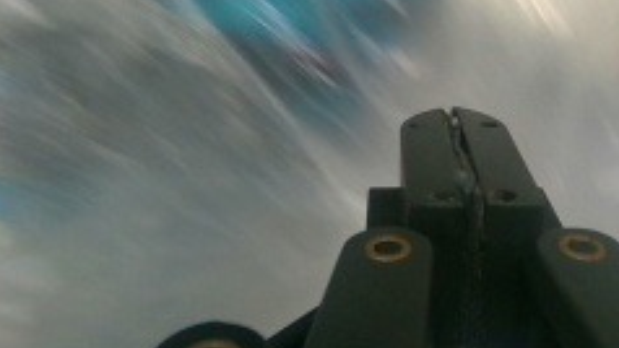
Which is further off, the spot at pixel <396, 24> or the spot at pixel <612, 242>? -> spot at pixel <396, 24>
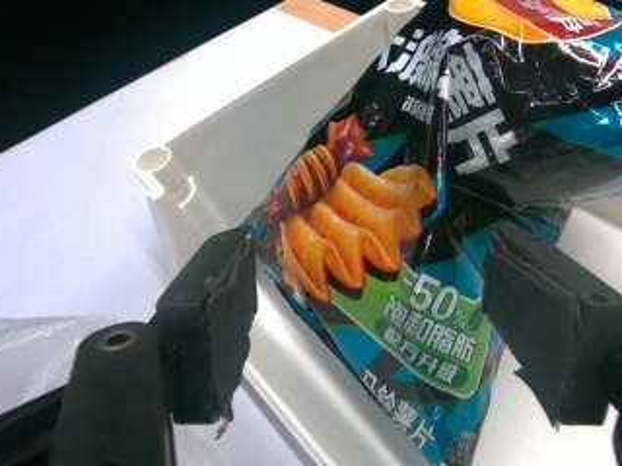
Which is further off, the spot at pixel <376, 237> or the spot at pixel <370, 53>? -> spot at pixel <370, 53>
